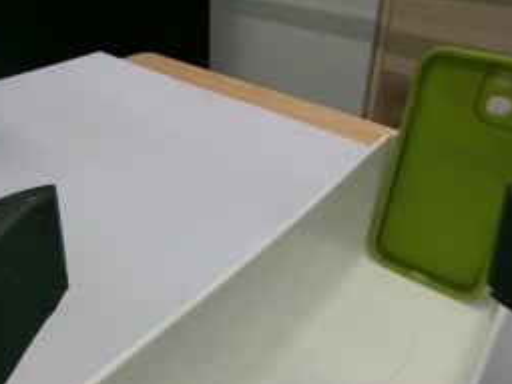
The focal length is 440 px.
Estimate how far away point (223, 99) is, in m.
0.573
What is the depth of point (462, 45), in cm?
132.6
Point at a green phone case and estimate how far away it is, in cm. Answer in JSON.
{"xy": [486, 97], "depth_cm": 24.5}
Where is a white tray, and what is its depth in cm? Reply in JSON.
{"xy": [312, 334], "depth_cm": 26.3}
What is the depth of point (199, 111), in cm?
54.2
